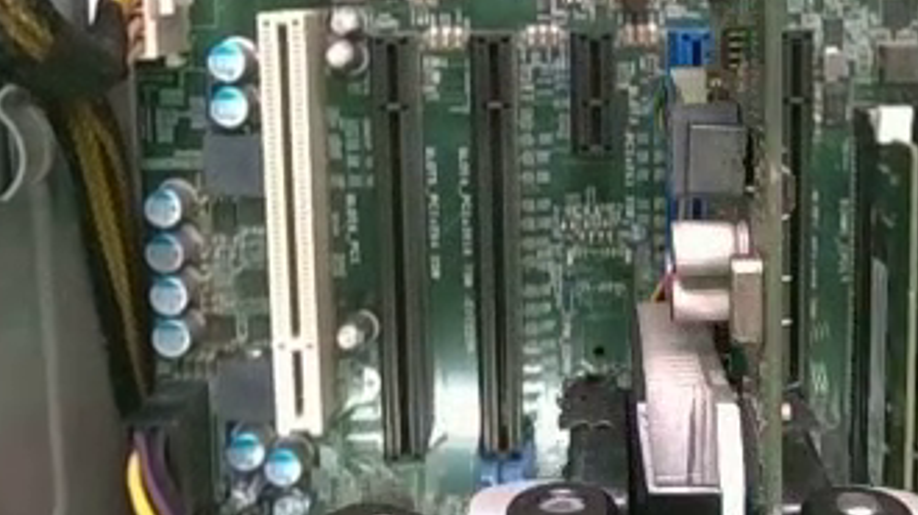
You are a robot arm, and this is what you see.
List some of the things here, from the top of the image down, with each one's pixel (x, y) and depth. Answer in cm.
white expansion slot: [290, 45], 21.4 cm
black expansion slot: [799, 45], 22.3 cm
black expansion slot: [591, 54], 22.3 cm
black expansion slot: [493, 68], 22.2 cm
black expansion slot: [399, 143], 22.8 cm
black expansion slot: [863, 171], 23.1 cm
blue plastic clip: [493, 469], 22.9 cm

